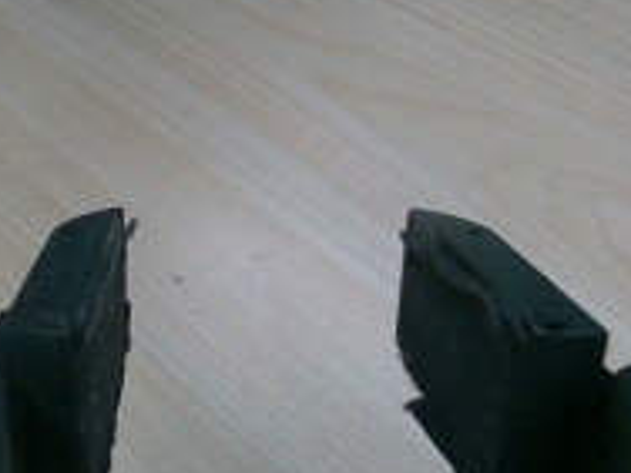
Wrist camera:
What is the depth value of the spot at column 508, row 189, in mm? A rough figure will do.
219
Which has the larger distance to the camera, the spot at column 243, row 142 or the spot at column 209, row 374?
spot at column 243, row 142
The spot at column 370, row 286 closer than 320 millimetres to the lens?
yep
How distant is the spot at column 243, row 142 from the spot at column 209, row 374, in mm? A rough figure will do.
75
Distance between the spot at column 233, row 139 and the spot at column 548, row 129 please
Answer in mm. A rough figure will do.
97
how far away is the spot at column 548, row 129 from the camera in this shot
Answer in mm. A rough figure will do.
236
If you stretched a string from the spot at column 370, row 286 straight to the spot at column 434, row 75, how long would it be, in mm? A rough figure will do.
87
